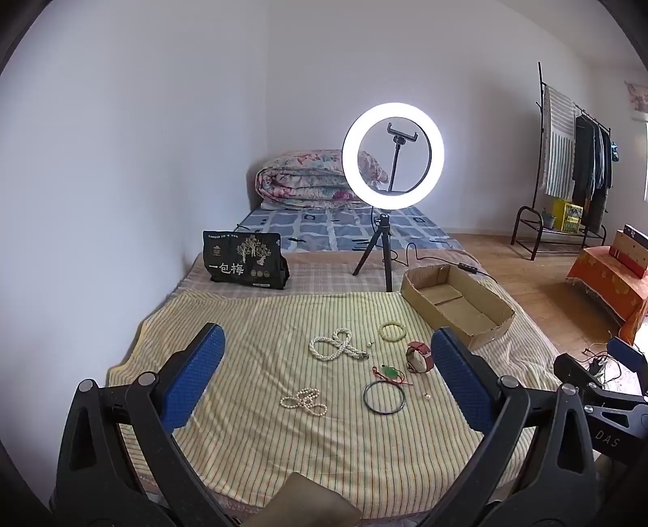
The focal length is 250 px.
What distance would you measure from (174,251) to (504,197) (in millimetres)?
2481

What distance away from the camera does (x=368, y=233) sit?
109.3 centimetres

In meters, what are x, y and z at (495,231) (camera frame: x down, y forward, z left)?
(-0.235, 1.996, -1.646)

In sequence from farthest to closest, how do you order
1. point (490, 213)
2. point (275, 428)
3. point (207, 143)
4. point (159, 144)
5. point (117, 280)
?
point (490, 213) > point (207, 143) > point (159, 144) > point (117, 280) > point (275, 428)

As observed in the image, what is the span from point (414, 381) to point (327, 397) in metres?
0.154

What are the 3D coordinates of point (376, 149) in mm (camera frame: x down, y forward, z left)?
(-798, 1738, -385)

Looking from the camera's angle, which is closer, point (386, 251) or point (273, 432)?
point (273, 432)

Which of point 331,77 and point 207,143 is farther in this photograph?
point 331,77

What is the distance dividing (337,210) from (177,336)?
1.120m

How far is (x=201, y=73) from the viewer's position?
0.612 meters

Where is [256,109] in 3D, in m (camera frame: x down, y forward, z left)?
(-0.909, 1.323, 0.429)

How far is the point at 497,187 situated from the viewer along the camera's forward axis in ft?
5.929

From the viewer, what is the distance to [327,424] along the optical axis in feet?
1.025

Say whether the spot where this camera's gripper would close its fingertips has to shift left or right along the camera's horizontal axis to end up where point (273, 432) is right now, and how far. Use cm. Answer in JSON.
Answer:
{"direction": "left", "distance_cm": 7.6}

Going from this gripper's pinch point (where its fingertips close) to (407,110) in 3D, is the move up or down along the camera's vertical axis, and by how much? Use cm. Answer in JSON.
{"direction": "up", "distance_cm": 35.4}

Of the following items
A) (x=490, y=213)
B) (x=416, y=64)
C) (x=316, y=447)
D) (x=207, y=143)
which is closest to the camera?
(x=316, y=447)

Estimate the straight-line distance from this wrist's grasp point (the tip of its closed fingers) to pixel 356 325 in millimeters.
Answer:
413

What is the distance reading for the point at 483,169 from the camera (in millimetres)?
1749

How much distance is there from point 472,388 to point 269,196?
1394 millimetres

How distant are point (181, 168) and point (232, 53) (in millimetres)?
690

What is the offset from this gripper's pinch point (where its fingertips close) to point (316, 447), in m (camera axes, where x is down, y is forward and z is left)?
(0.236, 0.146, 0.012)

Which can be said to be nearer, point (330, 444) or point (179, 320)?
point (330, 444)

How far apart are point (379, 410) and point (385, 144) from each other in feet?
5.902

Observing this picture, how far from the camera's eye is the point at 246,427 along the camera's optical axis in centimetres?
30.0

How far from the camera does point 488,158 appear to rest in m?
1.698

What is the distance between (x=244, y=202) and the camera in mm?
1308

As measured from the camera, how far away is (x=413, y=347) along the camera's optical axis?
15.51 inches
